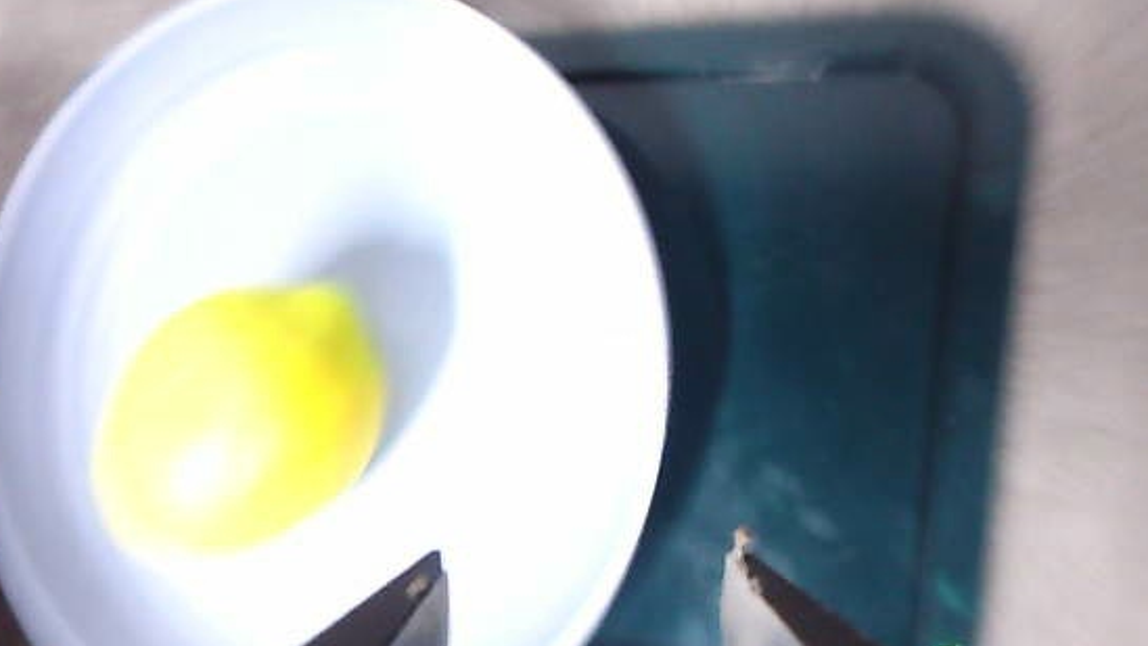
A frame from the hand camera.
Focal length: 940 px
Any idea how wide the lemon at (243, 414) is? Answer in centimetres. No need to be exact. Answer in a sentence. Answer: The lemon at (243, 414) is approximately 6 centimetres in width.
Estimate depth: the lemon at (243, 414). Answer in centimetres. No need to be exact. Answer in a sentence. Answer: The distance from the camera to the lemon at (243, 414) is 20 centimetres.
